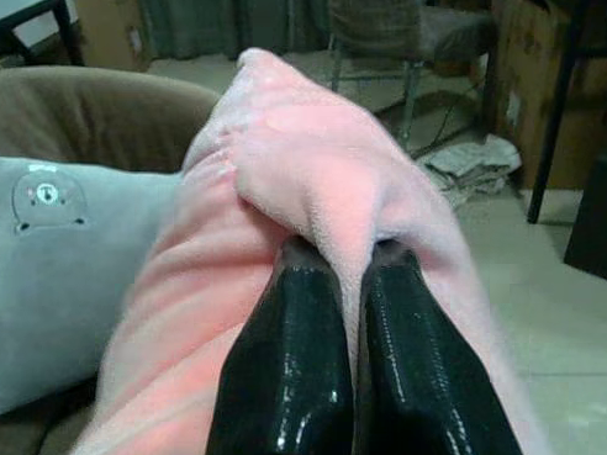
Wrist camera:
By my estimate, the pale grey rectangular pillow @ column 59, row 266 is 495 millimeters from the camera.
Going straight from the spot at pixel column 27, row 249 to the pale grey rectangular pillow @ column 59, row 266 covers 34 millimeters.
The picture puts the spot at pixel column 147, row 301 at a depth of 134 millimeters.
Of the two, the spot at pixel column 325, row 197 and the small round bear-like emblem @ column 49, row 199, the one nearest the camera is the spot at pixel column 325, row 197.
Measured from the camera, the spot at pixel column 296, row 79 is 233 millimeters away.
The picture puts the spot at pixel column 49, row 209 at a depth of 516 millimeters.
